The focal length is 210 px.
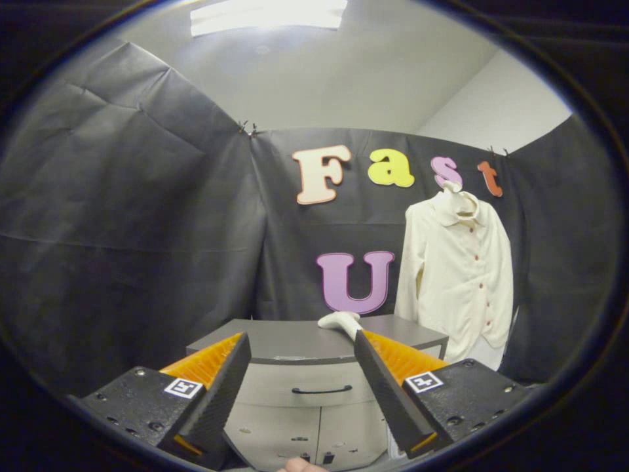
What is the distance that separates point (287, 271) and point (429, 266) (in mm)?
527

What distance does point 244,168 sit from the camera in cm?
84.6

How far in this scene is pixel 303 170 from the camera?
915 millimetres

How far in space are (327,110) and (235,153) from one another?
65.64 inches

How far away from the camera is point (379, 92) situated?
5.501ft

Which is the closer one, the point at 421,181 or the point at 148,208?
the point at 148,208

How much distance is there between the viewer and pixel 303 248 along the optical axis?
2.822 feet

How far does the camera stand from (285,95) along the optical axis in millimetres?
1663

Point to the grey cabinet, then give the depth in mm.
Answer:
[300, 341], 415 mm

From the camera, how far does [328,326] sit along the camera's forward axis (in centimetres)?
49.8

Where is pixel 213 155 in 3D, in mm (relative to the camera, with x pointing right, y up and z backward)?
(-355, 335, -660)

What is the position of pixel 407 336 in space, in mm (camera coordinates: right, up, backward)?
(206, -247, -387)

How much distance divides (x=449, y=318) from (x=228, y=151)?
3.288ft

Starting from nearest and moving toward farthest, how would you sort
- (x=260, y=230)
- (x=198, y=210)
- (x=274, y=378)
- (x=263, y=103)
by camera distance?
(x=274, y=378) < (x=198, y=210) < (x=260, y=230) < (x=263, y=103)

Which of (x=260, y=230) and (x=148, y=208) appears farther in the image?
(x=260, y=230)

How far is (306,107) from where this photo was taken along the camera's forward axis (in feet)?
6.094

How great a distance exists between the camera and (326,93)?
66.56 inches

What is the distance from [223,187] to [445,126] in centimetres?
239.8
